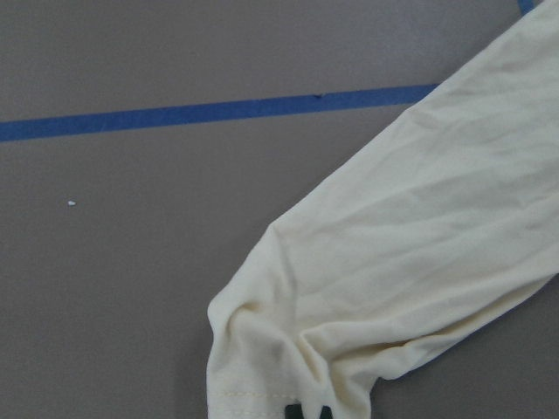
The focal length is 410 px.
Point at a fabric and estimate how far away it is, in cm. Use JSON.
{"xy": [428, 236], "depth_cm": 19.8}
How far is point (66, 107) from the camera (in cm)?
19.7
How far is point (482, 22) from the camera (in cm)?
23.4
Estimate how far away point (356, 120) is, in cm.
21.2
